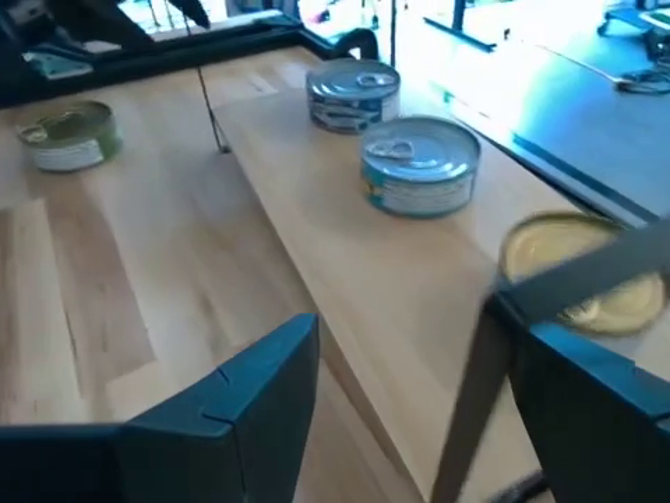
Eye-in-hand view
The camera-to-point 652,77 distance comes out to 2.532 m.
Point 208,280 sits 0.342 m from the camera.
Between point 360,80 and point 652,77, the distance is 2.972 m.
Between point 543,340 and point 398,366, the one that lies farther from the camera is point 398,366.
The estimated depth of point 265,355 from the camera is 0.081 m.
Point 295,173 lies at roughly 0.359 m from the camera.
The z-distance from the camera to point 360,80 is 0.404 m.
